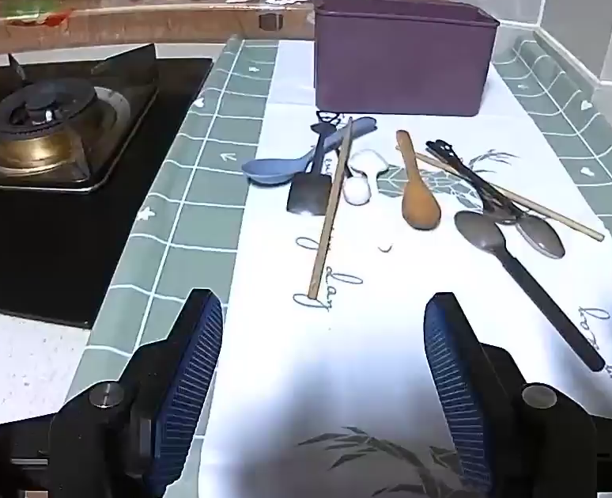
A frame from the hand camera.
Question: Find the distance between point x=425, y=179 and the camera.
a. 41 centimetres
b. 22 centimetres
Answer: a

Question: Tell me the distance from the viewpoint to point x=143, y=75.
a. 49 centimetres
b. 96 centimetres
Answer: a

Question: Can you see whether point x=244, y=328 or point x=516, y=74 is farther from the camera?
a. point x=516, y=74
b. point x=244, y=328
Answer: a

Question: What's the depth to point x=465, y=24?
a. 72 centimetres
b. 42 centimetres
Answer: b

